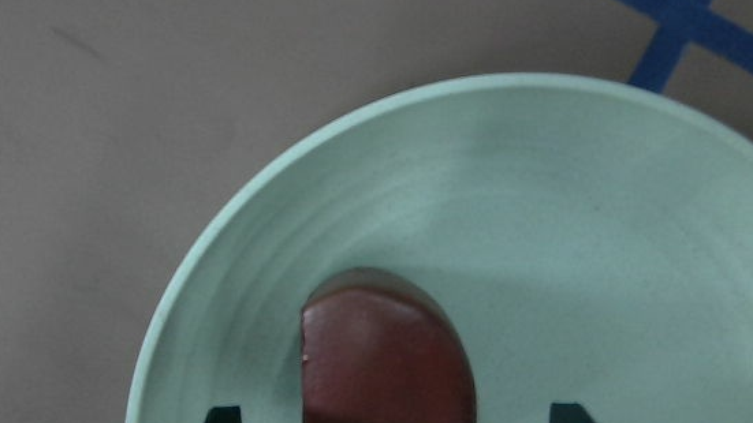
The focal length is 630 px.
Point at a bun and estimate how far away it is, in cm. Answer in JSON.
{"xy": [390, 405], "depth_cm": 15.4}
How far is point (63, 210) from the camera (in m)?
0.180
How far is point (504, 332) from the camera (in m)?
0.180
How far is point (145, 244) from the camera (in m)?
0.181
